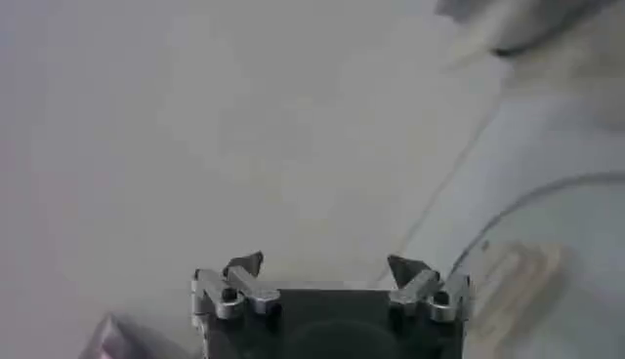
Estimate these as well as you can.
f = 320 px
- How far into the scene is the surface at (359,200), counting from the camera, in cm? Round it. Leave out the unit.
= 64
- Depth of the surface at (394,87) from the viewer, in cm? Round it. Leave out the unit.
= 60
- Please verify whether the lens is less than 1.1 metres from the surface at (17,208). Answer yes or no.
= yes
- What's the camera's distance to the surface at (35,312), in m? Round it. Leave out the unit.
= 0.74
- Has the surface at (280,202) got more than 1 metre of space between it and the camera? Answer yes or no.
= no
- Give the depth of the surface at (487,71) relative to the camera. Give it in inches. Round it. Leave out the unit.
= 23
